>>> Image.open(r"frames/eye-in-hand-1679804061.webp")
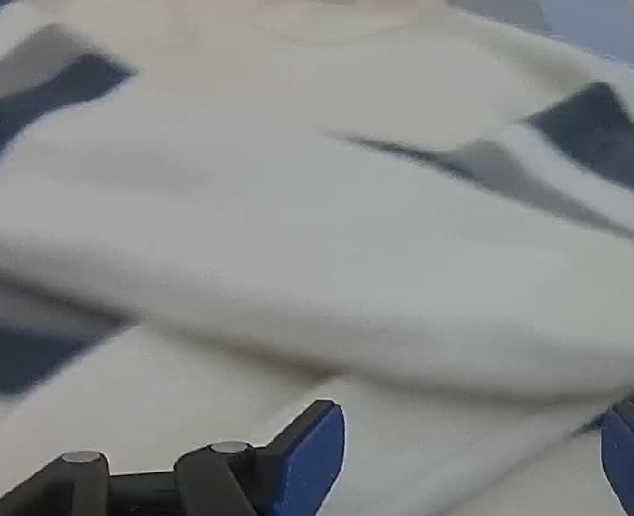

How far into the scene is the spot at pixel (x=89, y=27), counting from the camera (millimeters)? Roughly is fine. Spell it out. Three hundred ninety-nine millimetres
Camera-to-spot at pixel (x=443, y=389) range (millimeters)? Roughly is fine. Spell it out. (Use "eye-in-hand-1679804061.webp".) Two hundred fifty millimetres
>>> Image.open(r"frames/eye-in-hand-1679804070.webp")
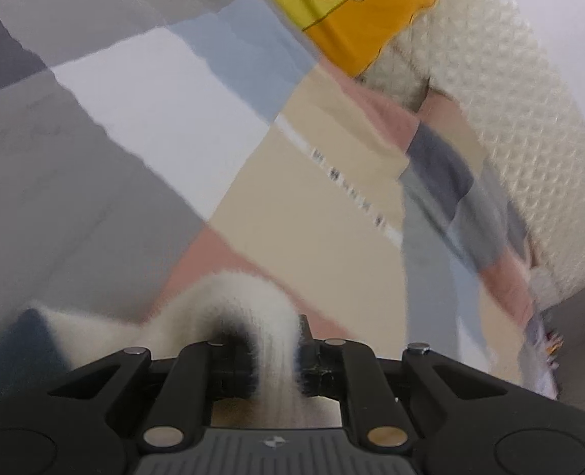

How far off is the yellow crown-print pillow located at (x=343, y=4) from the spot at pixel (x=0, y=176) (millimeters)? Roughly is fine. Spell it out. Seven hundred seventy-eight millimetres
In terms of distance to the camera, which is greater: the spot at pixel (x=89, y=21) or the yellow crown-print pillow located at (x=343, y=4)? The yellow crown-print pillow located at (x=343, y=4)
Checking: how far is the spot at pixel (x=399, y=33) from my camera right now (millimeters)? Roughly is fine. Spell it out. Eight hundred fifty-five millimetres
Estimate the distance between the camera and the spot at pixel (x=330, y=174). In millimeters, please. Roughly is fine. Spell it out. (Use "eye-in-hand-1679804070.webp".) Four hundred sixty-five millimetres
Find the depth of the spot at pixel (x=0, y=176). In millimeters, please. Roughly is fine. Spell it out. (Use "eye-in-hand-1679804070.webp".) One hundred fifty-nine millimetres
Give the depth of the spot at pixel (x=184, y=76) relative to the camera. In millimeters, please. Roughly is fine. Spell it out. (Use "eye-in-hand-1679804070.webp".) Three hundred thirty-seven millimetres
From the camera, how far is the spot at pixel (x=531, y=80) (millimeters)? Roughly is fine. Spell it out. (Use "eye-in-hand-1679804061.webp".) Four hundred forty-seven millimetres
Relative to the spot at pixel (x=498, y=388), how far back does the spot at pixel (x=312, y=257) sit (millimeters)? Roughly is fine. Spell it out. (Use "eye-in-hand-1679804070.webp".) Two hundred sixty-eight millimetres
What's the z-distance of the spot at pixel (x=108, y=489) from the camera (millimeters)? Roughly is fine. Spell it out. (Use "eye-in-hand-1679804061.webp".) Ninety-one millimetres
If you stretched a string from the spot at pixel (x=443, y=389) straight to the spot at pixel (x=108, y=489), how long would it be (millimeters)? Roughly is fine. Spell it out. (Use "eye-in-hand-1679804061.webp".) One hundred seventy-eight millimetres
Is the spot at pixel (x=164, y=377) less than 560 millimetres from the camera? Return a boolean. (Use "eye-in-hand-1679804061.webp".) True
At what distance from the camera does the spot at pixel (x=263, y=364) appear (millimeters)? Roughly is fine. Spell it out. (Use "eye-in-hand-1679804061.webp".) Two hundred fifty-two millimetres
